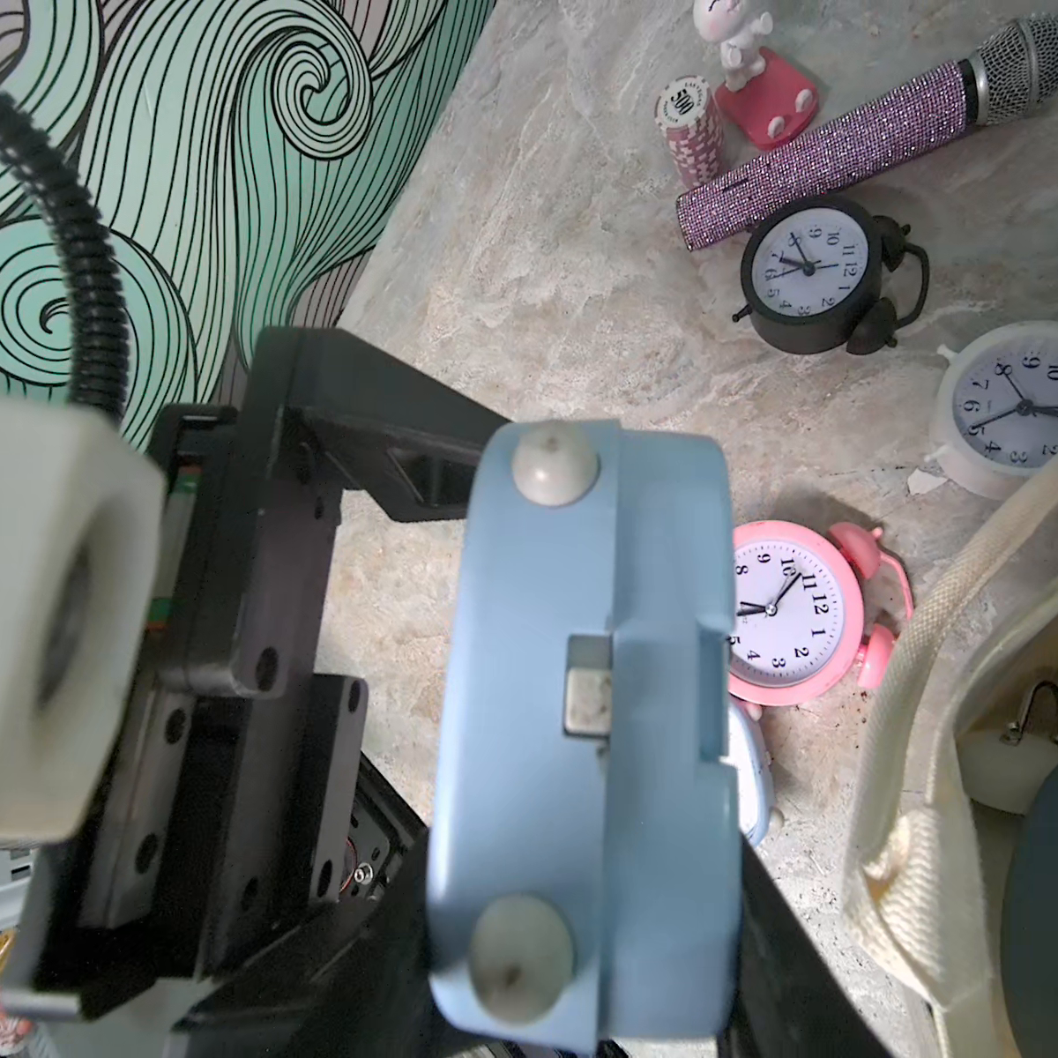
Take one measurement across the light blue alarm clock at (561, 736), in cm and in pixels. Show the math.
True size ≈ 3.8 cm
Opposite edges: (441, 734), (724, 740)
Size in the image = sqrt((724 - 441)^2 + (740 - 734)^2) = 283 px
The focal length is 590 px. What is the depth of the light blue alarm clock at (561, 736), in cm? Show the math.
Distance = focal length * true size / size in the image = 590 * 3.8 / 283 = 7.9 cm
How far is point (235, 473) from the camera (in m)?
0.112
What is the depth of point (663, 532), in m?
0.086
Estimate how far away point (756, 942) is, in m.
0.073
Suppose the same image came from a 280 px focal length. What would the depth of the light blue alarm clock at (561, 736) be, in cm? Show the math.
Distance = focal length * true size / size in the image = 280 * 3.8 / 283 = 3.8 cm
